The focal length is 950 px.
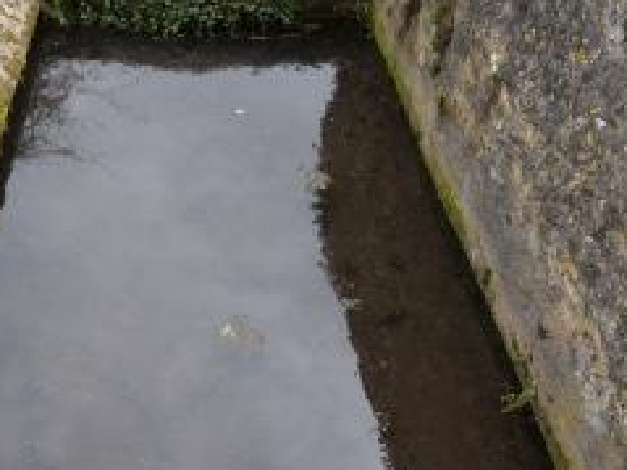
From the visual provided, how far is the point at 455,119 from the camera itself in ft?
20.9

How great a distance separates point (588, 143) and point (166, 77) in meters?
3.81

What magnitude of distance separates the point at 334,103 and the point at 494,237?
235 cm

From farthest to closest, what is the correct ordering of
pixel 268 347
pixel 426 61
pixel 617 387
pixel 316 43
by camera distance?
pixel 316 43
pixel 426 61
pixel 268 347
pixel 617 387

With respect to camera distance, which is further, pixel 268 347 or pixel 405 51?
pixel 405 51

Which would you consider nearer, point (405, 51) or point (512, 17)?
point (512, 17)

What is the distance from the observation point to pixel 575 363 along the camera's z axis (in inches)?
184

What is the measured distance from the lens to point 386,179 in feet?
22.2

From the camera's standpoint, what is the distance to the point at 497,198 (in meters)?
5.65

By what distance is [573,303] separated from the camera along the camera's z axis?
15.6ft

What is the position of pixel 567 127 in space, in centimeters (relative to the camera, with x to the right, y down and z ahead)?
(122, -54, 497)

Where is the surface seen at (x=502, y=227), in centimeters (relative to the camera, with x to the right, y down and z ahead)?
(102, -5, 556)

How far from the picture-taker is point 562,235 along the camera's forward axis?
4.90 meters

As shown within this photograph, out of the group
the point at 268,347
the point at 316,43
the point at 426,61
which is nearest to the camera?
the point at 268,347

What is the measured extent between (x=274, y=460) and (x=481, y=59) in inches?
113

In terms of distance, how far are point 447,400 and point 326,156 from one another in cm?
236

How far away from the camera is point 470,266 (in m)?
5.95

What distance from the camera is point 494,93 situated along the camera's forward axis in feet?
19.0

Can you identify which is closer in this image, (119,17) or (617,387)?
(617,387)

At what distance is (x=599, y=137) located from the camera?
15.4 feet

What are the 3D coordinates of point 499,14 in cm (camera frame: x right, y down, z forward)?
(108, -132, 589)

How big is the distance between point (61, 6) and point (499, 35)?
12.4ft

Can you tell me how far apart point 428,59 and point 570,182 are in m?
2.34
